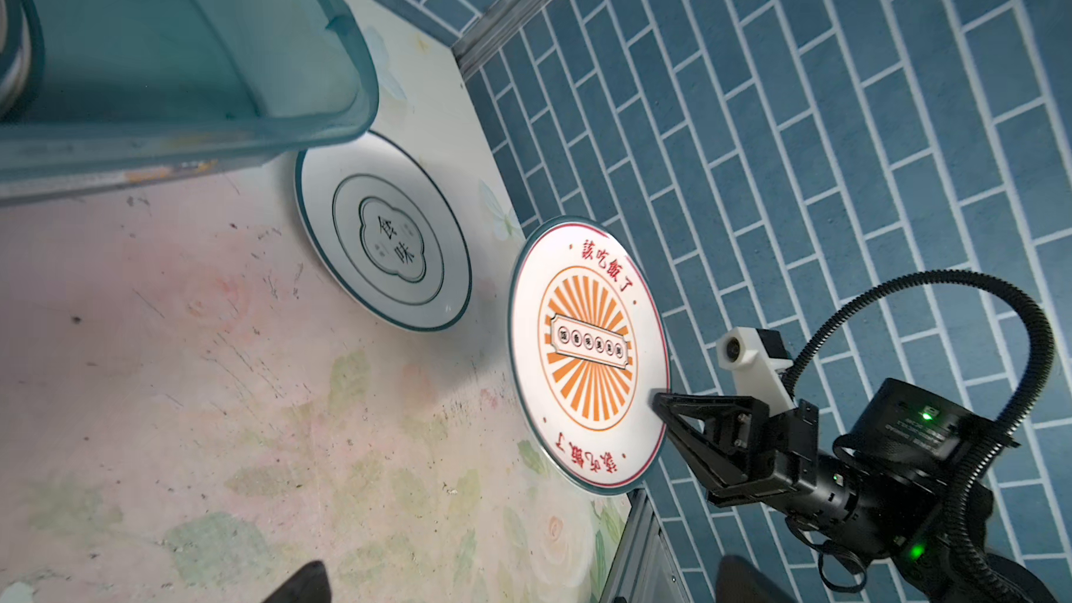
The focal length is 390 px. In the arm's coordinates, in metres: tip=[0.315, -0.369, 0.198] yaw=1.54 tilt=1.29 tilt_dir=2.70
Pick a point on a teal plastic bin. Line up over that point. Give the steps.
Teal plastic bin: at (197, 62)
Going straight down, the gripper lands at: (199, 596)
Error right in the picture ≈ -0.118 m
Error up in the picture ≈ 0.276 m
Picture right, in the arm's axes = (cos(yaw), sin(yaw)) = (cos(1.54), sin(1.54)) = (0.031, 1.000)
Picture up, in the arm's axes = (-sin(yaw), cos(yaw)) = (-1.000, 0.031)
Move = error right × picture right + error up × picture up = -0.118 × (0.031, 1.000) + 0.276 × (-1.000, 0.031) = (-0.280, -0.109) m
New position = tip + move = (0.315, -0.369) + (-0.280, -0.109) = (0.035, -0.478) m
Length of the move = √((-0.280)² + (-0.109)²) = 0.300 m
Lined up already (within 0.02 m)? 0.300 ≥ 0.02, so no
